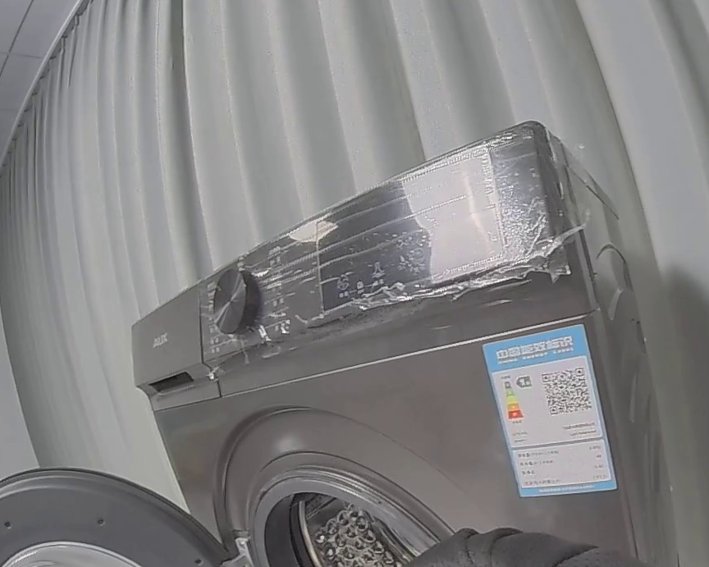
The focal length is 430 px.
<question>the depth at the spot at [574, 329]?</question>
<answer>0.224 m</answer>
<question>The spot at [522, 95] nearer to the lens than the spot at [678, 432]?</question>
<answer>no</answer>
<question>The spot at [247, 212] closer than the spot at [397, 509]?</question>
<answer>no</answer>
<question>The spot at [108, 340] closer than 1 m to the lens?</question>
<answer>no</answer>
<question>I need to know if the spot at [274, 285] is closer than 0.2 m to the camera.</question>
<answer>no</answer>
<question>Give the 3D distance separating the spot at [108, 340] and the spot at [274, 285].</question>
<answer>1.790 m</answer>
